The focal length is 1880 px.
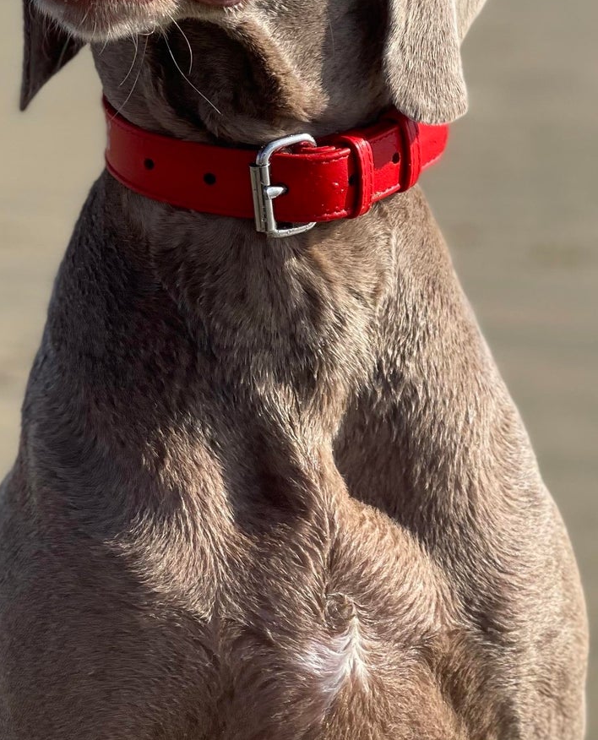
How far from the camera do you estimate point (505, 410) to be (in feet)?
8.33

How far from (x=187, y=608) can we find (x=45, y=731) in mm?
236

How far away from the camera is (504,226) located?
8064mm

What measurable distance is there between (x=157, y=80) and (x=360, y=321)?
0.41m

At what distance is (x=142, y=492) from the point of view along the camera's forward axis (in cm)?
231

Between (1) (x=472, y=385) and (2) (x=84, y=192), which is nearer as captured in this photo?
(1) (x=472, y=385)

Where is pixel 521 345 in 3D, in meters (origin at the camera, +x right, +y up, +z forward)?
(0.77, 0.09, 6.50)

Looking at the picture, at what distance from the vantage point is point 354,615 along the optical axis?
7.61 feet

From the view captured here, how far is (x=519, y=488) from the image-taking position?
2.47m

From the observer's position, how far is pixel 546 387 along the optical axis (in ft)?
20.1

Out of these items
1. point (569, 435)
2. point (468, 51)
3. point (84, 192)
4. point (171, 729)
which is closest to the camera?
point (171, 729)

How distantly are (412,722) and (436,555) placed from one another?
0.21 metres

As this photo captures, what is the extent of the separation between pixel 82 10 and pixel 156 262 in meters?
0.38

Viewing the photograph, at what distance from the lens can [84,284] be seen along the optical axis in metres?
2.47

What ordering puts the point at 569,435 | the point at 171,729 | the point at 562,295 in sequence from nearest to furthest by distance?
the point at 171,729, the point at 569,435, the point at 562,295

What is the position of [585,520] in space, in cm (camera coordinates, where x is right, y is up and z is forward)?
(80, -42, 527)

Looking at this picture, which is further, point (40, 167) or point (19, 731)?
point (40, 167)

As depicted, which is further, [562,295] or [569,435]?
[562,295]

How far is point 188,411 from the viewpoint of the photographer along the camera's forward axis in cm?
236

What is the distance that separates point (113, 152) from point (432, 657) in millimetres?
773

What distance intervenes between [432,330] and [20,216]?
19.6ft

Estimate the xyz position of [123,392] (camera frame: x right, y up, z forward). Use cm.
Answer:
(-22, -3, 237)

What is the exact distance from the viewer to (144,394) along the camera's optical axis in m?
2.36
